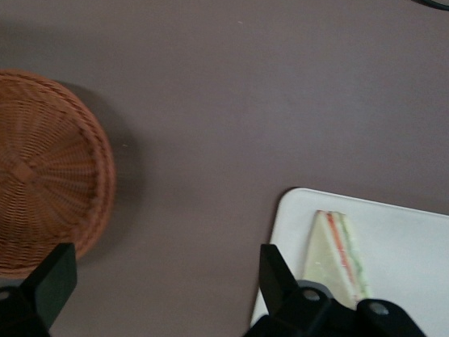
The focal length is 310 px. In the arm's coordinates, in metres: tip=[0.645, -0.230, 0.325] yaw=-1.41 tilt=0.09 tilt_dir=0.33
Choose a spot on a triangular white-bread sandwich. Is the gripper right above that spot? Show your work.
Triangular white-bread sandwich: pixel (333, 264)
Where the gripper would land: (187, 165)
Error right in the picture: about 0.225 m
Error up in the picture: about -0.159 m
Picture right, in the arm's axes = (cos(yaw), sin(yaw)) = (cos(-1.41), sin(-1.41)) = (0.160, -0.987)
Picture up, in the arm's axes = (-sin(yaw), cos(yaw)) = (0.987, 0.160)
Move = error right * picture right + error up * picture up = 0.225 * (0.160, -0.987) + (-0.159) * (0.987, 0.160) = (-0.121, -0.248) m
Target = tip + move = (0.645, -0.230) + (-0.121, -0.248) = (0.524, -0.478) m
Distance to move = sqrt((-0.121)^2 + (-0.248)^2) = 0.276 m
Lined up (within 0.02 m)? 0.276 >= 0.02, so no
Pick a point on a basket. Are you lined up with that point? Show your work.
Basket: pixel (25, 175)
Where the gripper would land: (187, 165)
Error right in the picture: about -0.246 m
Error up in the picture: about -0.010 m
Picture right, in the arm's axes = (cos(yaw), sin(yaw)) = (cos(-1.41), sin(-1.41)) = (0.160, -0.987)
Picture up, in the arm's axes = (-sin(yaw), cos(yaw)) = (0.987, 0.160)
Move = error right * picture right + error up * picture up = -0.246 * (0.160, -0.987) + (-0.010) * (0.987, 0.160) = (-0.049, 0.241) m
Target = tip + move = (0.645, -0.230) + (-0.049, 0.241) = (0.596, 0.011) m
Distance to move = sqrt((-0.049)^2 + 0.241^2) = 0.246 m
Lined up (within 0.02 m)? 0.246 >= 0.02, so no
